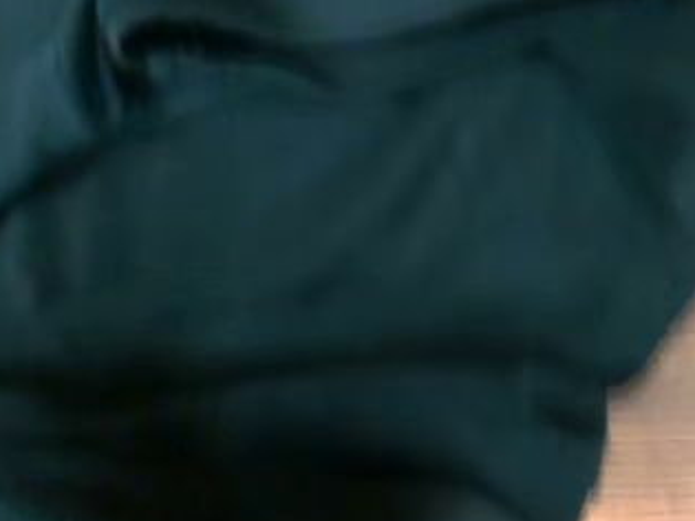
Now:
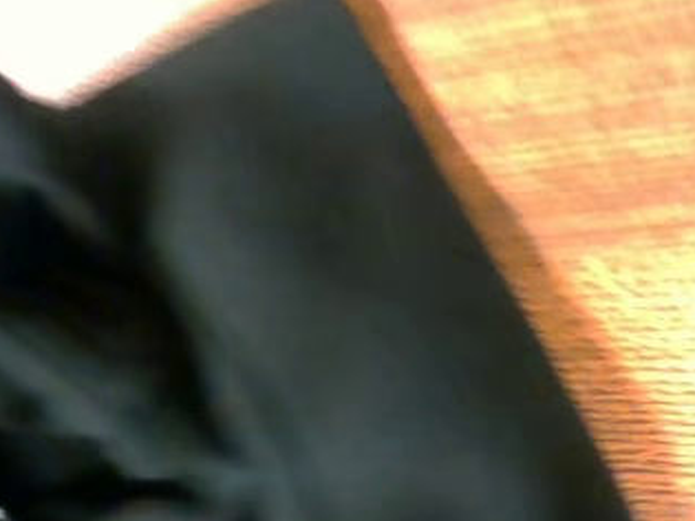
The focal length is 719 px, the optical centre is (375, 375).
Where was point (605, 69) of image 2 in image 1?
out of view
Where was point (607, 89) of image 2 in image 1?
out of view
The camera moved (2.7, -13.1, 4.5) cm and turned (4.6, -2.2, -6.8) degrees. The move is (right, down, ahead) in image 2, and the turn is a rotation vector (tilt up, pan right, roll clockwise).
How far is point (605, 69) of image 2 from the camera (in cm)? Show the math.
Match in image 1: out of view, so can't triangulate
Depth by eye: about 13.1 cm
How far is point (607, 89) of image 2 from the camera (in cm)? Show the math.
Match in image 1: out of view, so can't triangulate
Depth by eye: about 13.2 cm
